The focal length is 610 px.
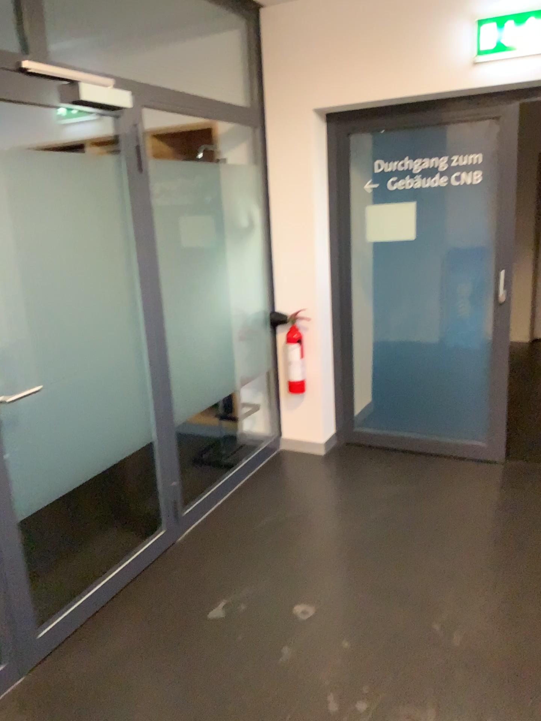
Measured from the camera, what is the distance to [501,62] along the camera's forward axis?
2883 mm

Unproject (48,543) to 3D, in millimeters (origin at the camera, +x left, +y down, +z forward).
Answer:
(1076, 929, 2953)

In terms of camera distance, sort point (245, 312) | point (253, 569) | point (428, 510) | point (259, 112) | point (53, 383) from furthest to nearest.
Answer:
point (245, 312), point (259, 112), point (428, 510), point (253, 569), point (53, 383)

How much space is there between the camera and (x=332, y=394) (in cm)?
379

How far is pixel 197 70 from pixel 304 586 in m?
2.91

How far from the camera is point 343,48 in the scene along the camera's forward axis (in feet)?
10.5

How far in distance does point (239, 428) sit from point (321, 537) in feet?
4.42

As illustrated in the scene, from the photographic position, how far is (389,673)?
201cm

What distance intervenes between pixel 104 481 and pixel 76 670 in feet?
5.28

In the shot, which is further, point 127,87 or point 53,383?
point 127,87

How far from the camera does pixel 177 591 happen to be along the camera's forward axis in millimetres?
2525

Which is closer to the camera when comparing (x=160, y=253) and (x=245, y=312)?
(x=160, y=253)

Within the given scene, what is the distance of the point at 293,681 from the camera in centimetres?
201

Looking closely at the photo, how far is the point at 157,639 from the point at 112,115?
2015 millimetres

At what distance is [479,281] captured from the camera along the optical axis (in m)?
3.41

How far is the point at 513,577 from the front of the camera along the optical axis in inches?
98.1

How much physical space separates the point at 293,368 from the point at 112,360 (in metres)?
1.51

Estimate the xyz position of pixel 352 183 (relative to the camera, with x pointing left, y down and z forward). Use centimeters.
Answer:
(-55, -112, 400)

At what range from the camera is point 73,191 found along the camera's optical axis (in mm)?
2219

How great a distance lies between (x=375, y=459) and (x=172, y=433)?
1443mm

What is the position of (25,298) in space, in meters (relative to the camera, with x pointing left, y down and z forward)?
(0.82, -0.18, 2.04)

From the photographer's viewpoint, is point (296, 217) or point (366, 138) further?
point (366, 138)

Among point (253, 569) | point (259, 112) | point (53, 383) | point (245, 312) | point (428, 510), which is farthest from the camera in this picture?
point (245, 312)
